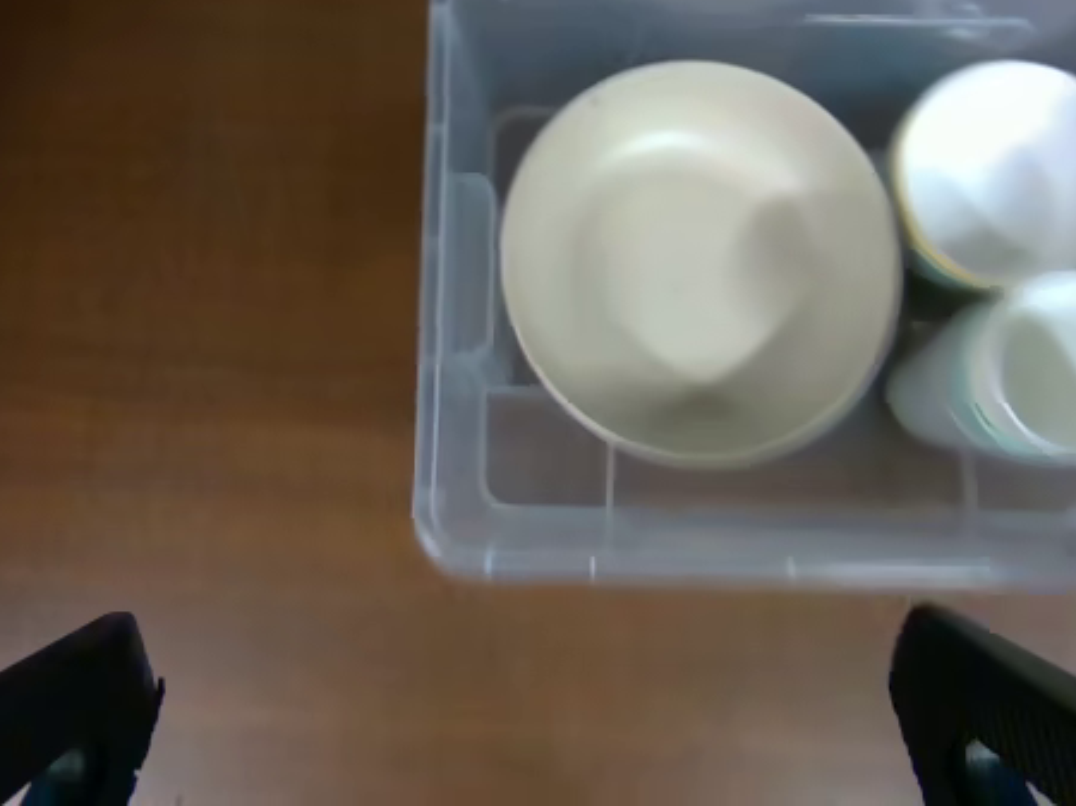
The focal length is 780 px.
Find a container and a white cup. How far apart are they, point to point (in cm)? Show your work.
Container: pixel (878, 509), depth ≈ 44.7 cm
White cup: pixel (1043, 385), depth ≈ 33.3 cm
Gap in the image plane ≈ 7.6 cm
Depth gap = 44.7 - 33.3 = 11.4 cm
Straight-line distance = √(gap in the image plane² + depth gap²) = √(7.6² + 11.4²) = 13.7 cm
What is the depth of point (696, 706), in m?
0.437
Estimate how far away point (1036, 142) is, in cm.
41.6
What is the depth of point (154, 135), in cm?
48.2
